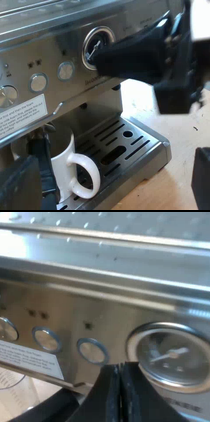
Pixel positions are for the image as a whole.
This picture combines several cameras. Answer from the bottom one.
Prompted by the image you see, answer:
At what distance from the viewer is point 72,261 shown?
0.12 metres

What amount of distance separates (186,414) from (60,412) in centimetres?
10.2

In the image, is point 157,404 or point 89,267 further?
point 89,267

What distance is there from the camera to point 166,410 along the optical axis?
7.5 cm

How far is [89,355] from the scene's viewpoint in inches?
6.03

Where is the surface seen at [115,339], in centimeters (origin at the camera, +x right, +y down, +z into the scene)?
(0.5, 1.1, 13.5)

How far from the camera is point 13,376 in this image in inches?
15.06

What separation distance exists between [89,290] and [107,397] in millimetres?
53

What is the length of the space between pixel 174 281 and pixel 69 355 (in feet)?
0.27

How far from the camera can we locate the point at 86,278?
0.394 feet

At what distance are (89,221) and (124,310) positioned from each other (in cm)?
5.9

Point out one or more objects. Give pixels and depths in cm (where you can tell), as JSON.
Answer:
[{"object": "measuring glass", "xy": [5, 383]}, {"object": "pressure gauge", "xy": [175, 356], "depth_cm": 13.0}]

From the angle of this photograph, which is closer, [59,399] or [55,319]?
[55,319]

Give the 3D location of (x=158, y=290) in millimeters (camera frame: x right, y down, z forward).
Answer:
(22, -11, 109)

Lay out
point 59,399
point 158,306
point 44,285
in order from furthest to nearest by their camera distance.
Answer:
point 59,399
point 44,285
point 158,306

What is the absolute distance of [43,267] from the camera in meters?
0.13

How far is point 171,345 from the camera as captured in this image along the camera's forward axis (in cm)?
12.5

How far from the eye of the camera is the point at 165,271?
11.1cm
